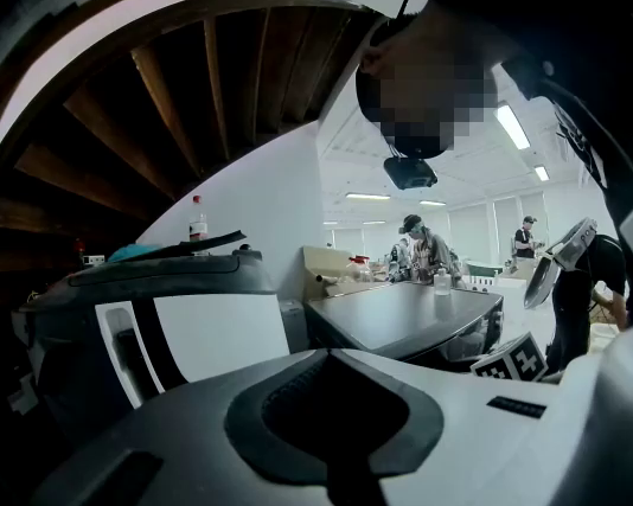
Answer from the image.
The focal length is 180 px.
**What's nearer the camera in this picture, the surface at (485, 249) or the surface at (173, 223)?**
the surface at (173, 223)

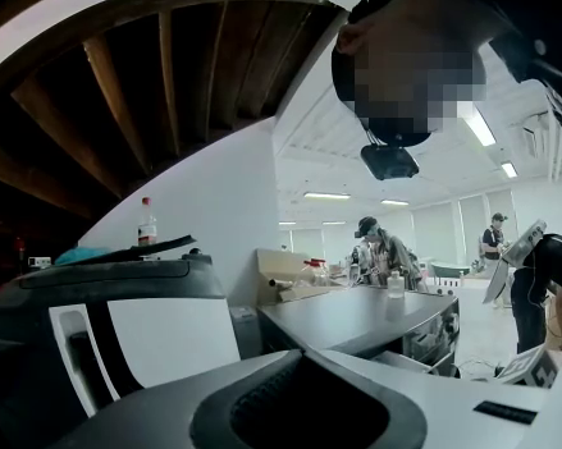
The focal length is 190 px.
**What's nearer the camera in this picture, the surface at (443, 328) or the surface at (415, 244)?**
the surface at (443, 328)

